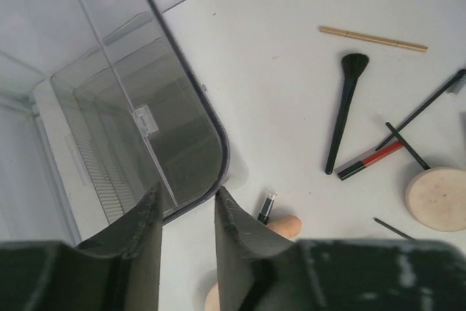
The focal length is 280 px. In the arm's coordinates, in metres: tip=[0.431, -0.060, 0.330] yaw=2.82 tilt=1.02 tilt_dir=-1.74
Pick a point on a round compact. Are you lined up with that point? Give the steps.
Round compact: pixel (436, 189)
Spot straight below the gripper: (237, 190)
Offset right in the image ≈ 0.272 m
Offset up in the image ≈ 0.000 m
Image right, in the arm's axes = (cos(yaw), sin(yaw)) = (cos(2.82), sin(2.82)) = (-0.949, 0.316)
Image up, in the arm's axes = (-sin(yaw), cos(yaw)) = (-0.316, -0.949)
Move = offset right * image right + offset up * image up = 0.272 * (-0.949, 0.316) + 0.000 * (-0.316, -0.949) = (-0.258, 0.086) m
New position = tip + move = (0.431, -0.060) + (-0.258, 0.086) = (0.173, 0.026) m
Length of the move = sqrt((-0.258)^2 + 0.086^2) = 0.272 m
Lined up (within 0.02 m)? 0.272 >= 0.02, so no
